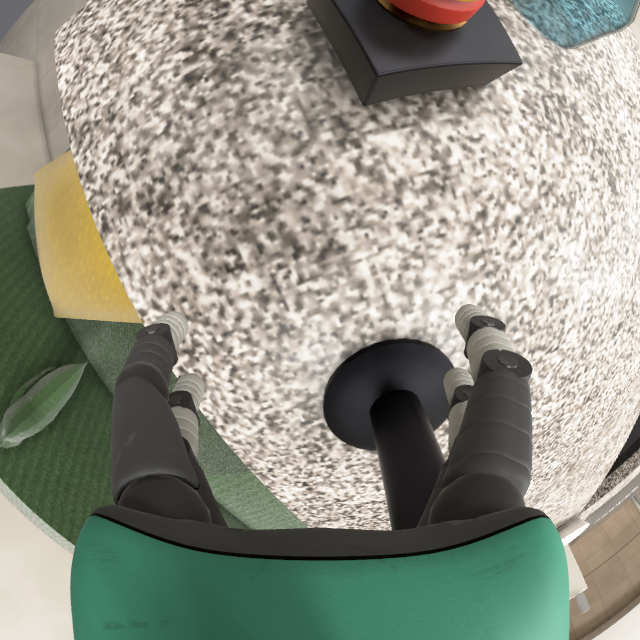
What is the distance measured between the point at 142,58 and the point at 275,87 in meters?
0.120

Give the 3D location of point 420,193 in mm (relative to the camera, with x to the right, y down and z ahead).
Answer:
(66, -84, 163)

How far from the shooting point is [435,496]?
72 millimetres

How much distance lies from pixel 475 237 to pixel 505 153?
0.072 m

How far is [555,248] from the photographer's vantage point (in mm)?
173

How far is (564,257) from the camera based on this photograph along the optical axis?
0.576 ft

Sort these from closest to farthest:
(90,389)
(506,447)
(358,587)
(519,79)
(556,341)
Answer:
(358,587)
(506,447)
(519,79)
(556,341)
(90,389)

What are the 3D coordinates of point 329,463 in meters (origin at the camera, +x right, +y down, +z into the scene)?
(0.010, 0.149, 0.264)

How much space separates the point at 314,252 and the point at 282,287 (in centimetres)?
3.3

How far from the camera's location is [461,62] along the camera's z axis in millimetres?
87

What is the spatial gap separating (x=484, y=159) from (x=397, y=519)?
235 mm

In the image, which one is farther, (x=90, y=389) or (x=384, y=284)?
(x=90, y=389)

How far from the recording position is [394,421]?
17.9cm

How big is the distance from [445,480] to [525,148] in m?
0.230

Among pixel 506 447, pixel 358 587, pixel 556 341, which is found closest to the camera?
pixel 358 587

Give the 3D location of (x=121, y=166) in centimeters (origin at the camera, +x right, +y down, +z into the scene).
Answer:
(-14.9, -11.6, 15.0)

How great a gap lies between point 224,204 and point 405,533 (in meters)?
0.189

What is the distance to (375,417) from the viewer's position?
0.199m

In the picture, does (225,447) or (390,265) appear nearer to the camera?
(390,265)

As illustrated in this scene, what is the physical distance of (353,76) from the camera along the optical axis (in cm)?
12.2

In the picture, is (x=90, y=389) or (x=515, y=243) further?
(x=90, y=389)

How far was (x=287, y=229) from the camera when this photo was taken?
0.174m

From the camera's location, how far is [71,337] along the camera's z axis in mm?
580
